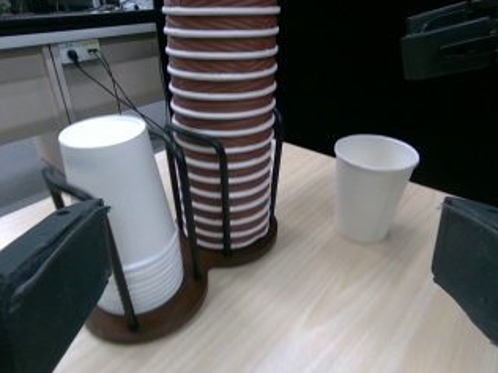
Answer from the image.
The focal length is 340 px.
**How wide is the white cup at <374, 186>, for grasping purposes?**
6.1 centimetres.

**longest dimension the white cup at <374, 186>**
10.5 centimetres.

